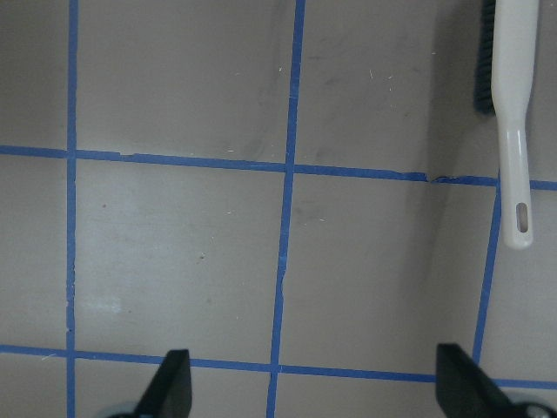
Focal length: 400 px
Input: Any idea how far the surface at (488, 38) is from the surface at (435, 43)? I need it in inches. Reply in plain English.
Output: Somewhere around 2.2 inches.
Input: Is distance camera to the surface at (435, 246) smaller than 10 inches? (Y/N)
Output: N
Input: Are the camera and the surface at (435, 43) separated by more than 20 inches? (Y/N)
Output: N
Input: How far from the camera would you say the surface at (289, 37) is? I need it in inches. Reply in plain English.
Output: The depth is 17.0 inches.
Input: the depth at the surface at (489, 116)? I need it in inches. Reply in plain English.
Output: I'd estimate 17.4 inches.
